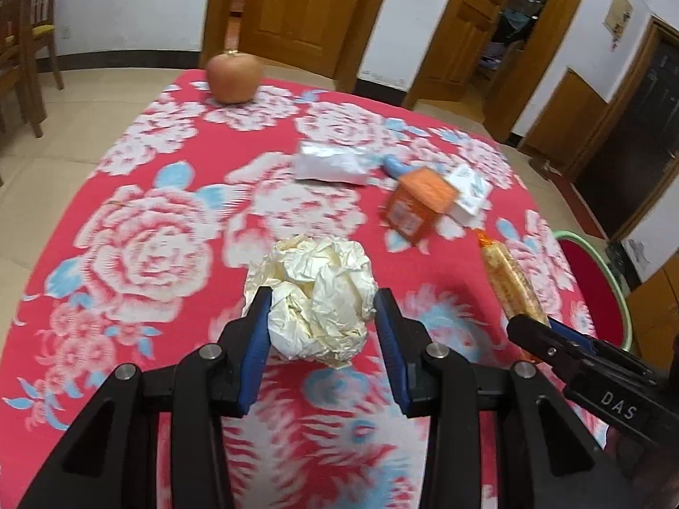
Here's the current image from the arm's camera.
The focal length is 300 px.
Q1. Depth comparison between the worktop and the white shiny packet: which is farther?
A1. white shiny packet

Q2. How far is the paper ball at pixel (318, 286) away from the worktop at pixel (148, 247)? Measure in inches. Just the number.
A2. 5.5

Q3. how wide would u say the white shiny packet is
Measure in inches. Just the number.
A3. 1.3

